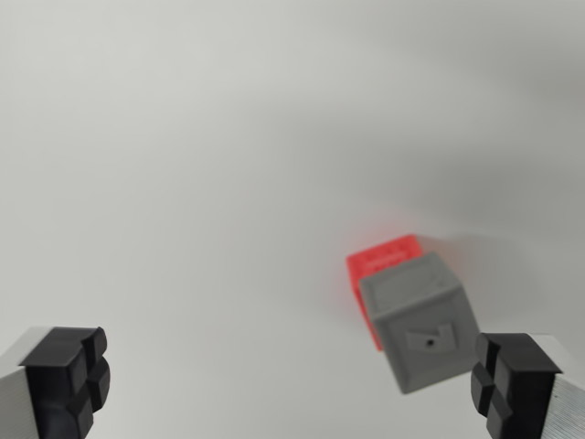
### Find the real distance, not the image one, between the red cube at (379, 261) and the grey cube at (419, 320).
81 millimeters

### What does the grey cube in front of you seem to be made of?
Plastic

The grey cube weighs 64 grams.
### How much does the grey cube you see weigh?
64 grams

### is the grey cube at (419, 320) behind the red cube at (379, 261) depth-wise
no

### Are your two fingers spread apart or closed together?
They are spread apart.

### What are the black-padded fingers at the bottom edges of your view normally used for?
Gripping objects

